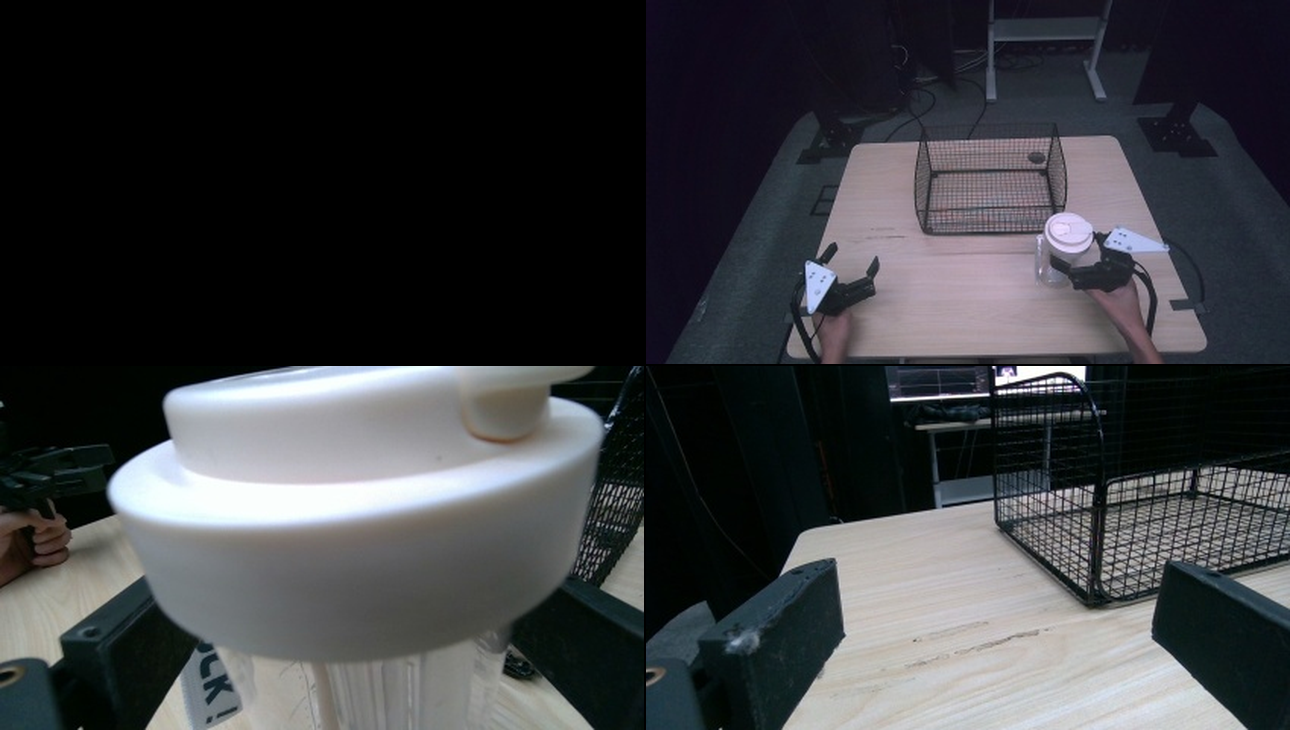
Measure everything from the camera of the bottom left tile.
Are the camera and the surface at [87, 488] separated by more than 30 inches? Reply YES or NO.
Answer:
NO
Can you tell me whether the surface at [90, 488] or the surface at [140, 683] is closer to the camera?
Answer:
the surface at [140, 683]
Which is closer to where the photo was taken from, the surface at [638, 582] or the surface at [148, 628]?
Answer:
the surface at [148, 628]
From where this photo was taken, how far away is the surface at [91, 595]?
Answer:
about 13.0 inches
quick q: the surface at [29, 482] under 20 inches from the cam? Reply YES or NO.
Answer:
YES
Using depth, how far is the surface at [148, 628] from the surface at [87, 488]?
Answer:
about 13.5 inches
